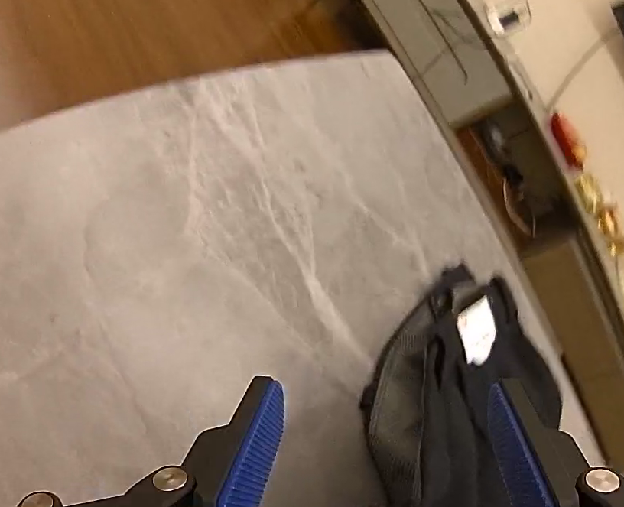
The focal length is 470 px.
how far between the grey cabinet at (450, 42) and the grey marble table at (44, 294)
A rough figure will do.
approx. 1.49 m

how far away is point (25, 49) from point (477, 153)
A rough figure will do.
approx. 1.40 m

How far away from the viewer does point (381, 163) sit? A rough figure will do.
approx. 0.43 m

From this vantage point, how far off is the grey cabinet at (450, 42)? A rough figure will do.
approx. 1.39 m

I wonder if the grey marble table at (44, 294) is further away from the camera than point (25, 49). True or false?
false

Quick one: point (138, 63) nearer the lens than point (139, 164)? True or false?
false

